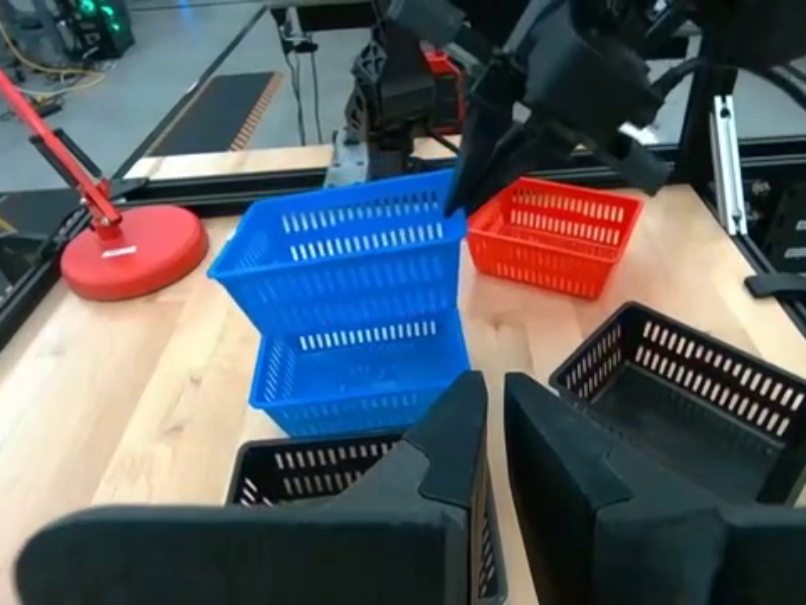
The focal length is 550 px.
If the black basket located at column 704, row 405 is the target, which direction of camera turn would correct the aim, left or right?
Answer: right
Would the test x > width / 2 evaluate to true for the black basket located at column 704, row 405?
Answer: yes
